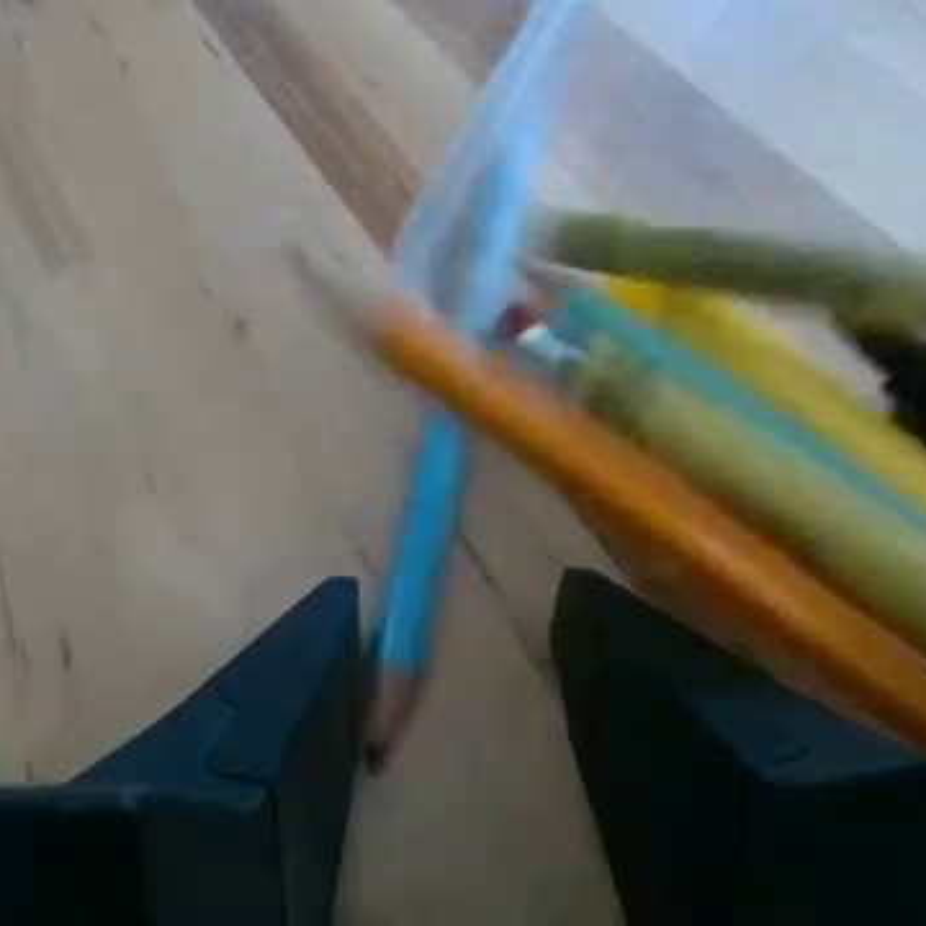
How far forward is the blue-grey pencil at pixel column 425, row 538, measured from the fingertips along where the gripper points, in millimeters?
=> 9
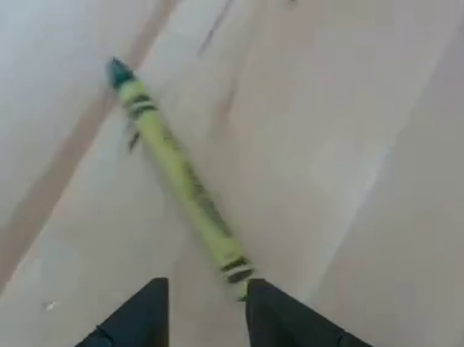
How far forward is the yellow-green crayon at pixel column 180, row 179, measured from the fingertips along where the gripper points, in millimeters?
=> 33
